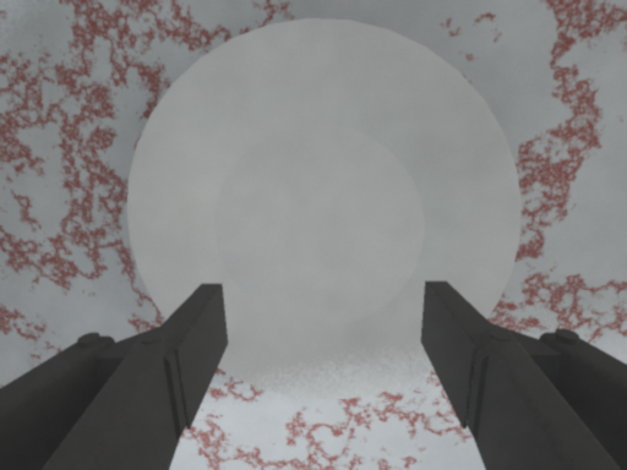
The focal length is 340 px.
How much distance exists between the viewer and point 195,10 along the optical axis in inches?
7.12

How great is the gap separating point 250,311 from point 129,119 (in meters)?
0.137

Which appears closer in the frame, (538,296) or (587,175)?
(587,175)

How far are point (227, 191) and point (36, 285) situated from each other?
0.158 m

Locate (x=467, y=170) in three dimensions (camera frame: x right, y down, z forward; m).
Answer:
(0.081, -0.034, 0.181)

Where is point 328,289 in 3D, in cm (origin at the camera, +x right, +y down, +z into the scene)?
(1.0, 3.4, 21.7)

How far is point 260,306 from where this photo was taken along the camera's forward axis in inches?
8.84

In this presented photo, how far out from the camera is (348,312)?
0.221 m

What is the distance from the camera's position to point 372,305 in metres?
0.218

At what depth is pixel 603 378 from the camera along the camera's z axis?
68 millimetres

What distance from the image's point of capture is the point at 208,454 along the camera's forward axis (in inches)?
10.71

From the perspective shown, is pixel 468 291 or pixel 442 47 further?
pixel 468 291

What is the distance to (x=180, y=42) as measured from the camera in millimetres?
186

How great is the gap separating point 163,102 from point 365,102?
4.14 inches

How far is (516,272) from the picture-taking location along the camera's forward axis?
0.681ft

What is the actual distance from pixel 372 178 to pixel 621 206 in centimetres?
13.9

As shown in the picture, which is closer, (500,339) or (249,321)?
(500,339)

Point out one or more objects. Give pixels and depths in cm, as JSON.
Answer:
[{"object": "plate", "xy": [323, 202], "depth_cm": 20.1}]
